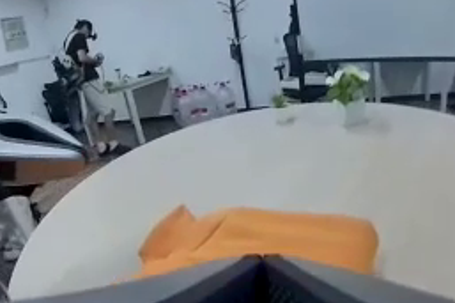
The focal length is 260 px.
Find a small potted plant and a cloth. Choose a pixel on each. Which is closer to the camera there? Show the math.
Small potted plant: pixel (347, 84), depth ≈ 63.2 cm
Cloth: pixel (344, 241), depth ≈ 24.5 cm
Comparison: 24.5 < 63.2
Answer: cloth
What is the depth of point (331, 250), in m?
0.240
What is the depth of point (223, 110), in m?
3.363
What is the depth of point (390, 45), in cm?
109.7
